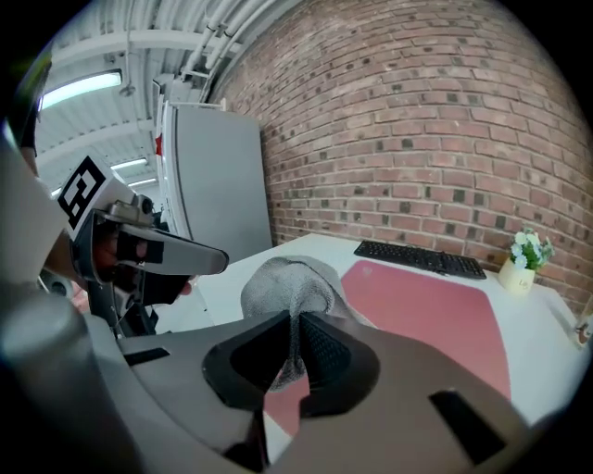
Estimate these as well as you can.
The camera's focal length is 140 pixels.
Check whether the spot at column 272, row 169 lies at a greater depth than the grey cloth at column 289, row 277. Yes.
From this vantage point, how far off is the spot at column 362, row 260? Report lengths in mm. 432 millimeters.
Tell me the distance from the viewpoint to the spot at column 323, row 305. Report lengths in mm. 108 millimeters.
